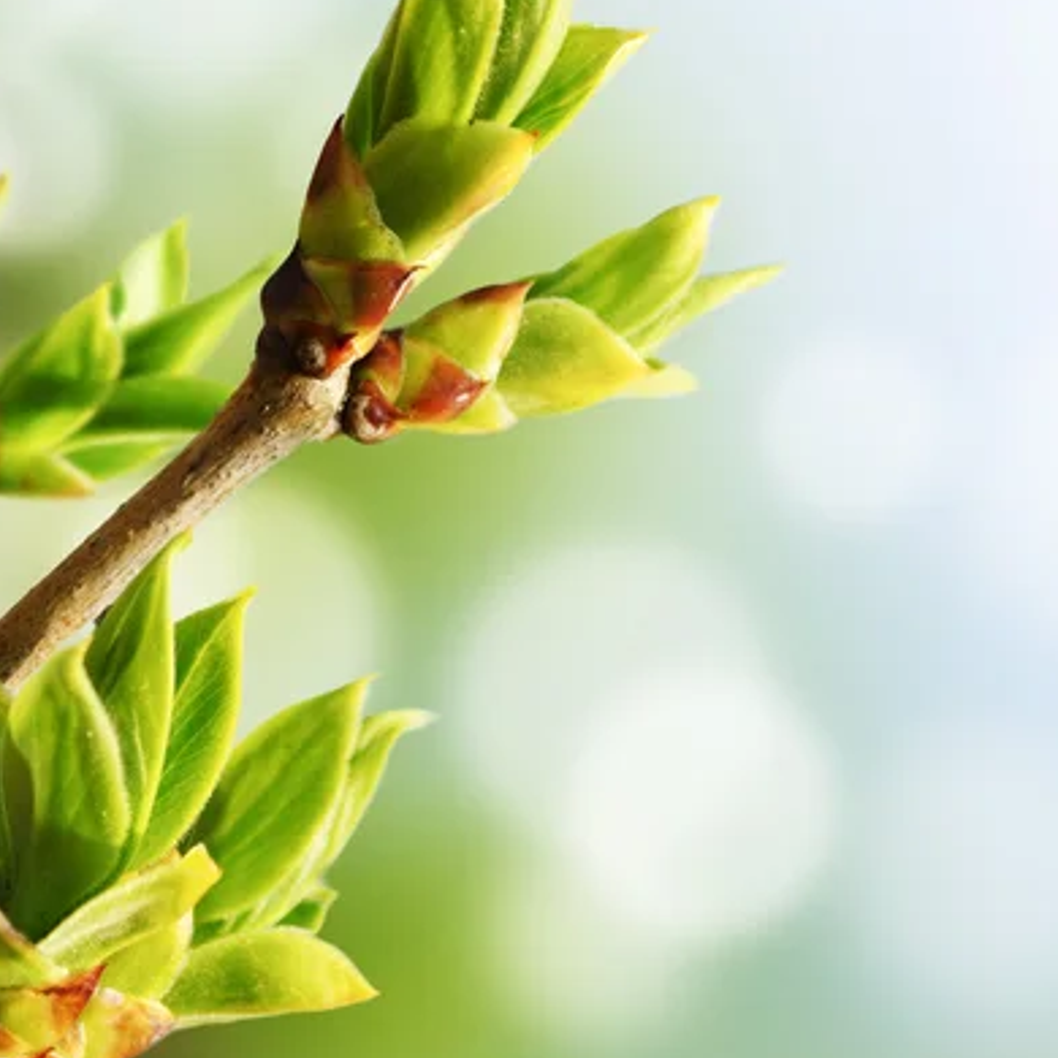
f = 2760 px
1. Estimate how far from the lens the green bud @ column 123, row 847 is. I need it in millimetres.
114 mm
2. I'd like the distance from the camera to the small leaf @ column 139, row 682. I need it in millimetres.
113 mm
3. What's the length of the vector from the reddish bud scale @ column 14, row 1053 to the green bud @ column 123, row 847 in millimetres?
9 mm
